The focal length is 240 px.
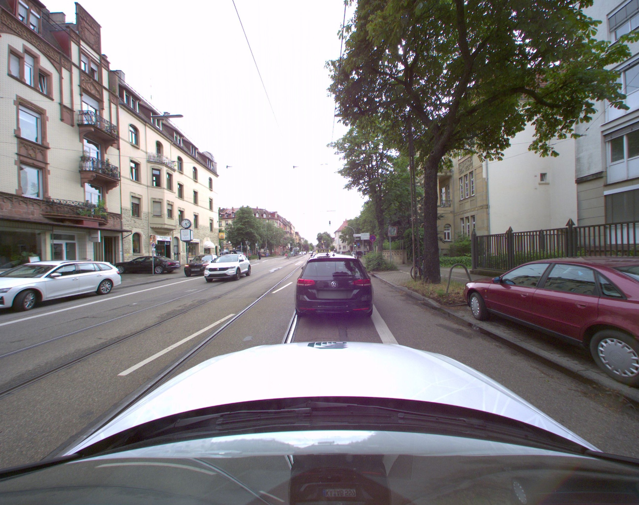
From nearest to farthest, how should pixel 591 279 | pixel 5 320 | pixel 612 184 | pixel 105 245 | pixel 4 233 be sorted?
pixel 591 279, pixel 5 320, pixel 612 184, pixel 4 233, pixel 105 245

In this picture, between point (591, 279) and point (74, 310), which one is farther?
point (74, 310)

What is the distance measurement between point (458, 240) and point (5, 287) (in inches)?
1067

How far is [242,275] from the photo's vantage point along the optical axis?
1471 centimetres

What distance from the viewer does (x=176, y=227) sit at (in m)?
29.8

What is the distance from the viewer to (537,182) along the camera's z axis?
20573 millimetres

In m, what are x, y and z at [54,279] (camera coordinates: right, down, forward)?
(-9.31, 0.98, 8.25)

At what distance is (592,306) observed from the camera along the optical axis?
3078 mm

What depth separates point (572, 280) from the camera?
3773 millimetres

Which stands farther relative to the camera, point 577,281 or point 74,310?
point 74,310

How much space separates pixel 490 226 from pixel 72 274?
26.4m

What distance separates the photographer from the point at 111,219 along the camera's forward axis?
20.4 metres

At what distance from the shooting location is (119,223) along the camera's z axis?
2128cm

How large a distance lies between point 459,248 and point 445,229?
836 centimetres

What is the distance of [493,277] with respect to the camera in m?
4.75

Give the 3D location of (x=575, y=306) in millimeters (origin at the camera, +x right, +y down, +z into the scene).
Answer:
(3453, 756, 3287)

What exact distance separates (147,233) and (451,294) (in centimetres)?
2828

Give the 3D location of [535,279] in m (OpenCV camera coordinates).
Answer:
(3.58, 0.48, 4.05)

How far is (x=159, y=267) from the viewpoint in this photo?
1962cm

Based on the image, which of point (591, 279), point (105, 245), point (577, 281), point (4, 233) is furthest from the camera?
point (105, 245)

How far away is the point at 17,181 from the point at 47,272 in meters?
11.5

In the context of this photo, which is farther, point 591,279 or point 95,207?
point 95,207

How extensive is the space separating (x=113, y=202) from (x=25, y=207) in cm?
650
